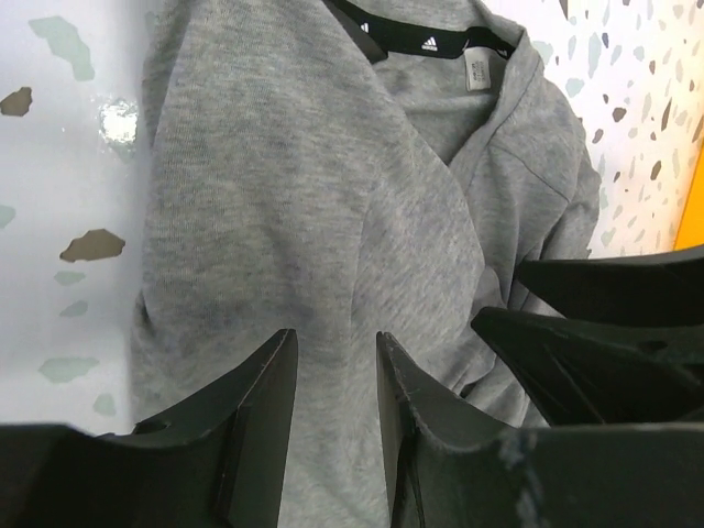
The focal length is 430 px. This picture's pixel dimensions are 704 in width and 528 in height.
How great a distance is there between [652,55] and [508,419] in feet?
0.954

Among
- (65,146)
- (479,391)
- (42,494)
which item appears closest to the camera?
(42,494)

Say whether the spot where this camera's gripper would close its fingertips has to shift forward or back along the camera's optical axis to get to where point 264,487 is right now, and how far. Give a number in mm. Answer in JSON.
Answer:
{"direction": "back", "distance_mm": 56}

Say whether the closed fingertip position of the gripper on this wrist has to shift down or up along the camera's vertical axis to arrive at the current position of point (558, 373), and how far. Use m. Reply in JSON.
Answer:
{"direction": "down", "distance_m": 0.023}

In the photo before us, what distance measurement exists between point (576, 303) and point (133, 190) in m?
0.222

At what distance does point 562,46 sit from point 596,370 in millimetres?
198

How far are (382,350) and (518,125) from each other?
0.543ft

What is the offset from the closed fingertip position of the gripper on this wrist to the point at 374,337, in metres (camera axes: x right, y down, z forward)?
(0.015, 0.005, 0.033)

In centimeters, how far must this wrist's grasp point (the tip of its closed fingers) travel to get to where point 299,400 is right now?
5.5

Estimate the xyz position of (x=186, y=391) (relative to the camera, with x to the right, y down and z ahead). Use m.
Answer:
(-0.067, 0.048, 0.165)

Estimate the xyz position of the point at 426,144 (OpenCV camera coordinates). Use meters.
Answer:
(0.029, -0.053, 0.186)

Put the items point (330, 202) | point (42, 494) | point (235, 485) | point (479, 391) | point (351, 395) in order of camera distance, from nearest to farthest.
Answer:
point (42, 494), point (235, 485), point (330, 202), point (351, 395), point (479, 391)

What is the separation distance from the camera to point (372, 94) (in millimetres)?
164

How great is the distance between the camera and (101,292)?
0.495ft

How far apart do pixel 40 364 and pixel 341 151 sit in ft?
0.433

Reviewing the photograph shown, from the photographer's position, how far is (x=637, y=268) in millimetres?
209

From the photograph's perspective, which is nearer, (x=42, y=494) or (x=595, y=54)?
(x=42, y=494)

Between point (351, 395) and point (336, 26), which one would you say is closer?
point (336, 26)

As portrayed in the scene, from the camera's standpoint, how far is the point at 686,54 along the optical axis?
1.146ft

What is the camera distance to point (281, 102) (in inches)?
6.00

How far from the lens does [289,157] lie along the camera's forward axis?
0.521ft

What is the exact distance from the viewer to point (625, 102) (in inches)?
12.39

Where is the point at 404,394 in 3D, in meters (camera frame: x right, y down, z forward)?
(0.009, 0.026, 0.089)

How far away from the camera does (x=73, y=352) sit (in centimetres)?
15.0

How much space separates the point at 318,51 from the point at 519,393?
0.234 m

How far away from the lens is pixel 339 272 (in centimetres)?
16.7

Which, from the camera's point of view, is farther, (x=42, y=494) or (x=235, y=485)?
(x=235, y=485)
